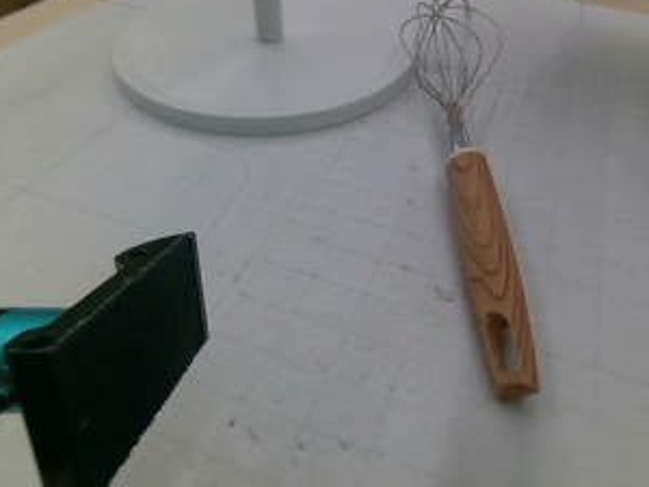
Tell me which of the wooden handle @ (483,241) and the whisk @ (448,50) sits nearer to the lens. wooden handle
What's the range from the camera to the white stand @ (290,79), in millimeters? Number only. 298
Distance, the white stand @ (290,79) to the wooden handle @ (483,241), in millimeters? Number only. 173
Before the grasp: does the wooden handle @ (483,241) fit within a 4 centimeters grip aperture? Yes.
